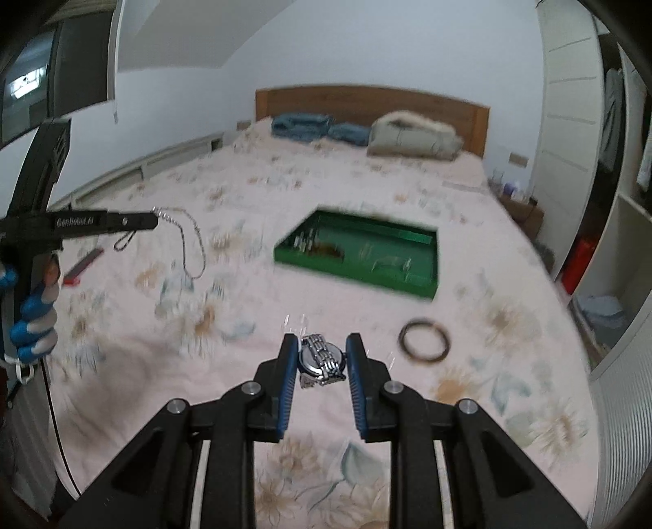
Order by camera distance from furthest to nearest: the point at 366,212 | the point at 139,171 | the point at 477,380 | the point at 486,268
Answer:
the point at 139,171 → the point at 366,212 → the point at 486,268 → the point at 477,380

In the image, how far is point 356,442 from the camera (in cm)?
21.6

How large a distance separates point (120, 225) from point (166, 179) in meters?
1.135

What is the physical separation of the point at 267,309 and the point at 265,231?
250 mm

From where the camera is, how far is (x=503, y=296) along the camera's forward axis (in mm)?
382

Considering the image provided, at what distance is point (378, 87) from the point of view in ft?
4.554

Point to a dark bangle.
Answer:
(424, 338)

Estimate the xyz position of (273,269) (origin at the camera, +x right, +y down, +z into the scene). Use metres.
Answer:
(-0.090, -0.007, 0.448)

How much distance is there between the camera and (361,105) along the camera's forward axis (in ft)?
4.944

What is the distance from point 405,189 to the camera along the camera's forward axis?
0.858 metres

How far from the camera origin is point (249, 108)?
1816 mm

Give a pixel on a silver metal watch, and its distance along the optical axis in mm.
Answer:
(321, 359), 108 mm

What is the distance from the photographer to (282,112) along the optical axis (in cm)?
172.2

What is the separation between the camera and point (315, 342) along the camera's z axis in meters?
0.114

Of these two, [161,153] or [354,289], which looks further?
[161,153]

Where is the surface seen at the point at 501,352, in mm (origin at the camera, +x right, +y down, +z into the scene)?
(265, 116, 288)

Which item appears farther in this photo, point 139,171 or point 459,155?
point 139,171

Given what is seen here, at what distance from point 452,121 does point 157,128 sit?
2.174m

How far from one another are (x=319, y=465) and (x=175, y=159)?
2.219 meters
